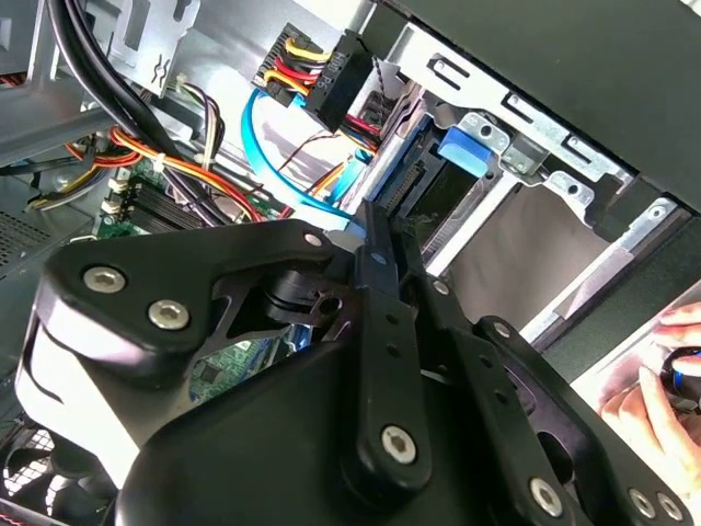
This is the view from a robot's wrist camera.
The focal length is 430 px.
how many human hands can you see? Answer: just one
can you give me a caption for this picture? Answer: a black robotic gripper reaches into an open computer case full of colorful wires.
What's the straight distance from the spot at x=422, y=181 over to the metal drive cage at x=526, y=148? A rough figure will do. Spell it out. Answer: Thirty-five millimetres.
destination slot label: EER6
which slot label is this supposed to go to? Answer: it's supposed to go to the slot labeled EER6.
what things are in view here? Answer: black gripper, cables, green circuit board, metal bay, fan, someone's hand
